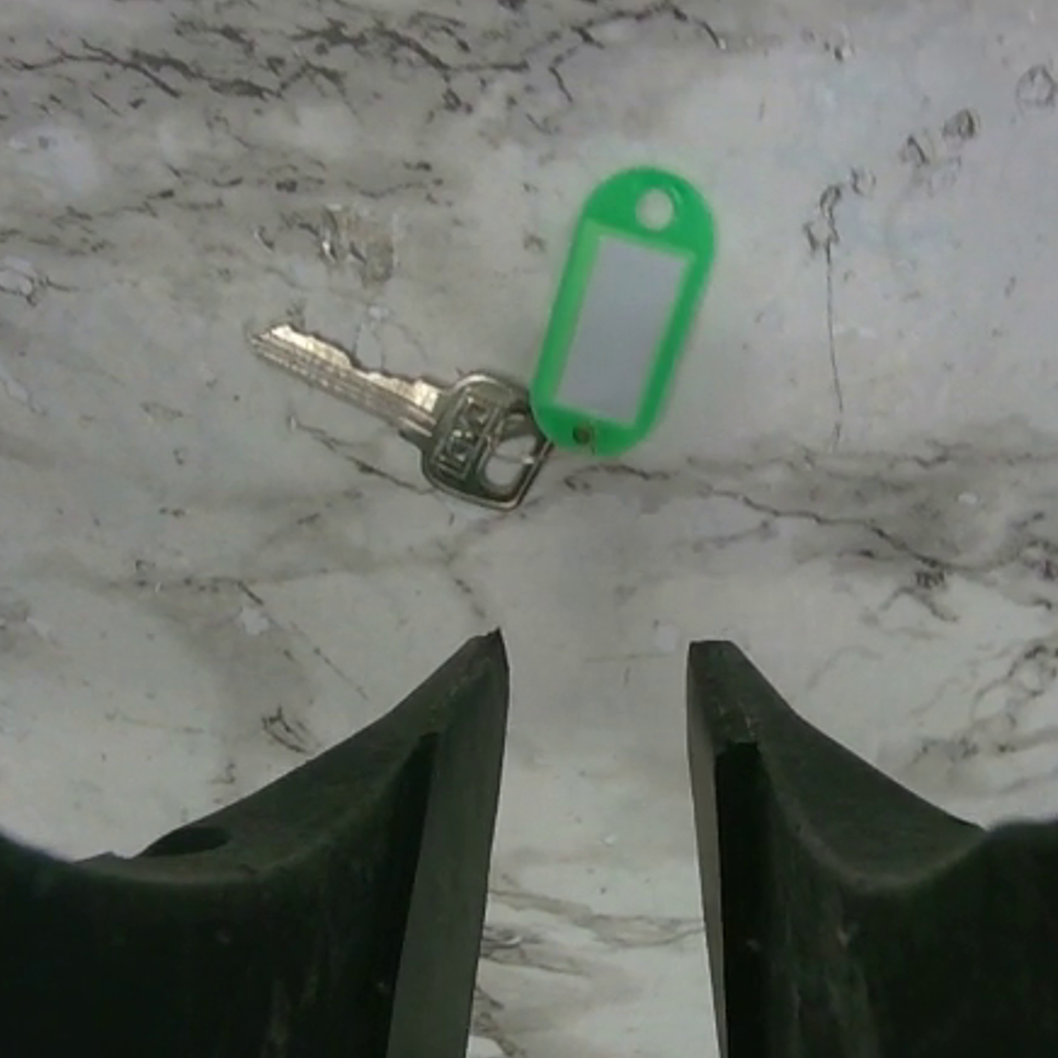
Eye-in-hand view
What's the camera depth reading for the green tag? [inches] A rough figure will do. -> 6 inches.
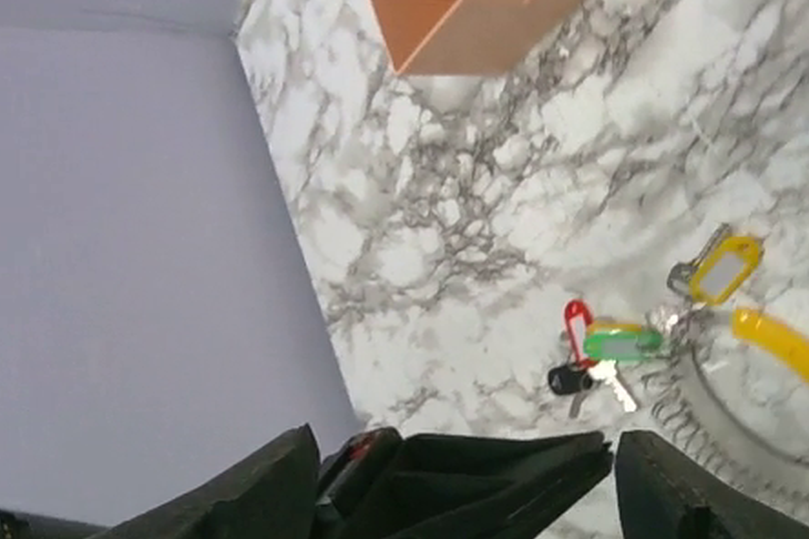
What's the camera depth reading for the yellow tag at pixel 727,261? [inches] A rough figure will do. -> 16 inches.
